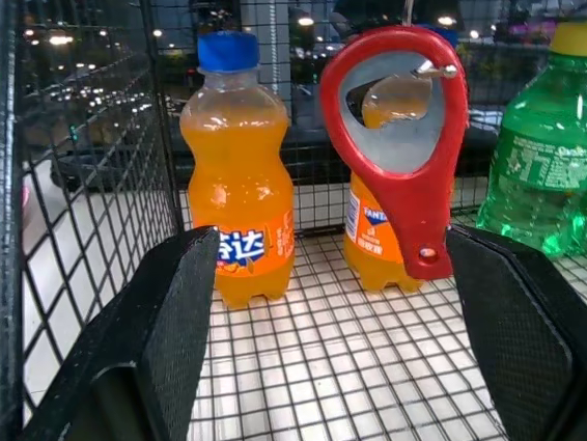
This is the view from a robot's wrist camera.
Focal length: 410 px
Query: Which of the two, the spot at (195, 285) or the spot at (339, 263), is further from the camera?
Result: The spot at (339, 263).
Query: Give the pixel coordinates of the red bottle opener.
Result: (400, 157)
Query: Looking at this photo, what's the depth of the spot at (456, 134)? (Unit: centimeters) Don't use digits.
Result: Thirteen centimetres.
